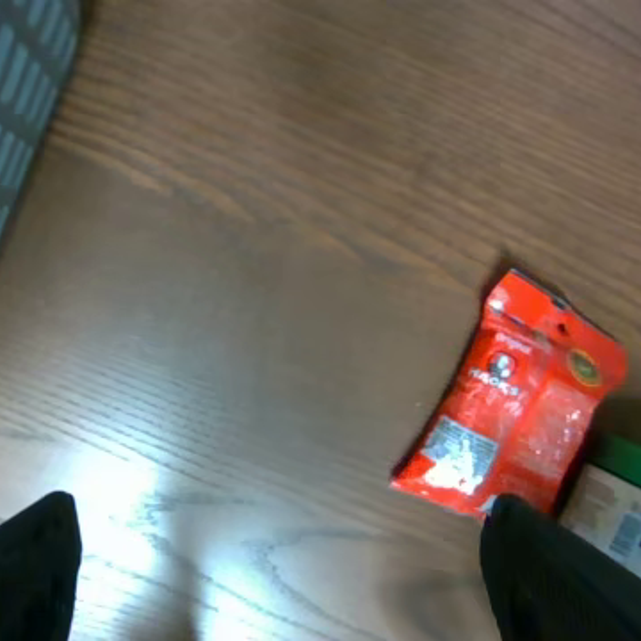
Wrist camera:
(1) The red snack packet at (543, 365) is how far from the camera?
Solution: around 14.9 inches
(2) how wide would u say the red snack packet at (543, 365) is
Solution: around 3.7 inches
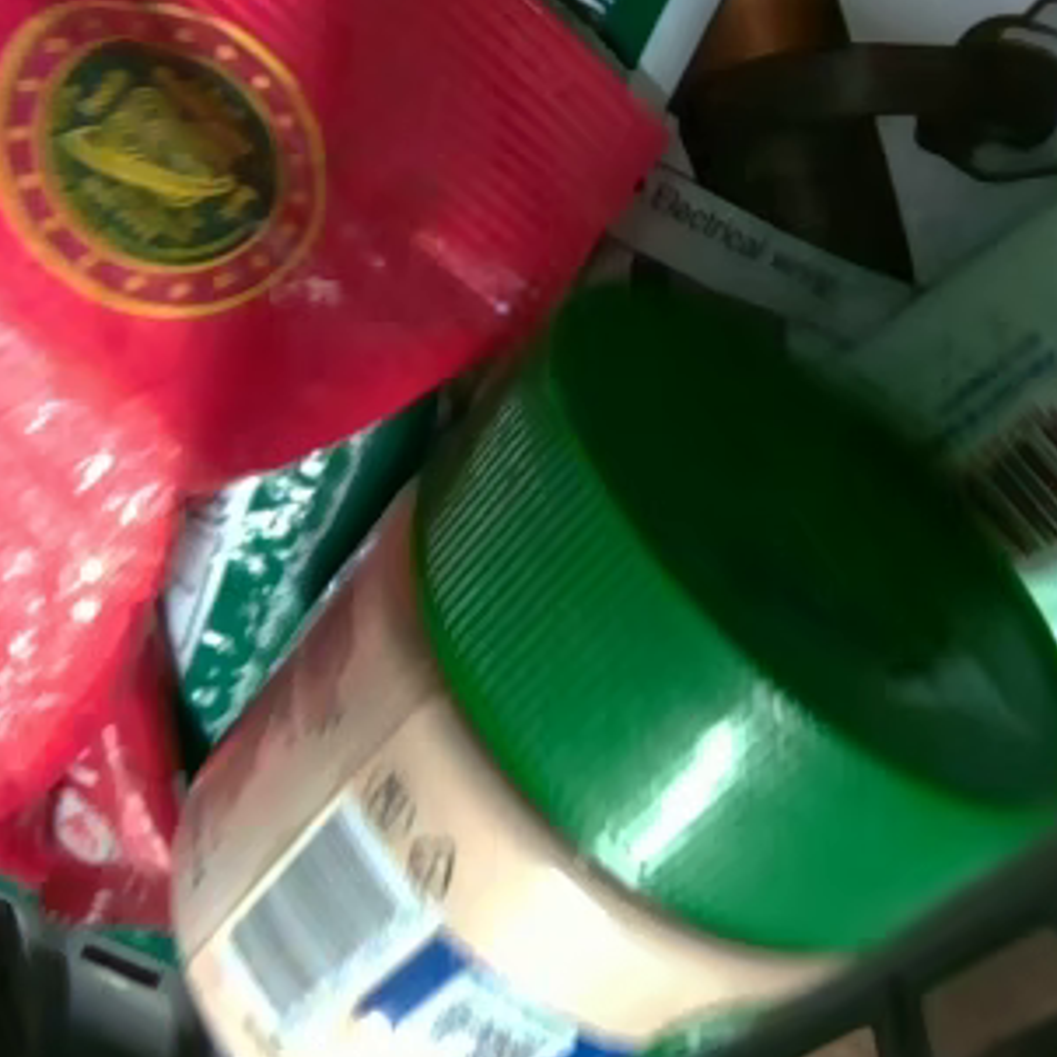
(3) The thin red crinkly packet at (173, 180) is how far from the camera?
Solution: around 4.0 inches
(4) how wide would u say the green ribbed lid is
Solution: around 2.2 inches
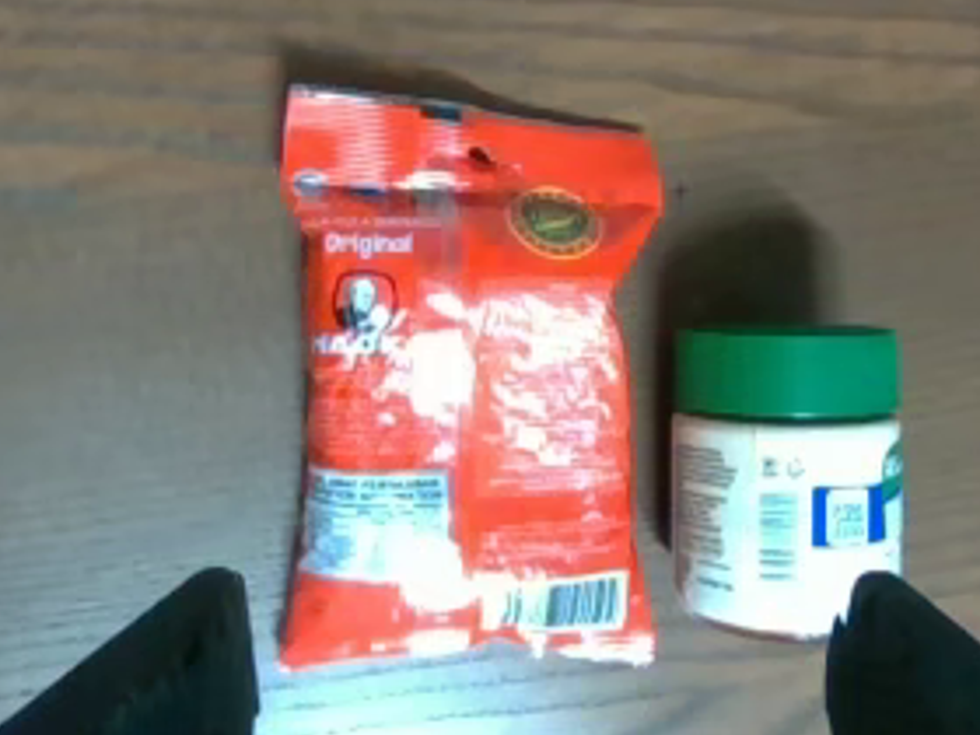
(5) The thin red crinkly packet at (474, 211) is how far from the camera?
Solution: around 12.9 inches
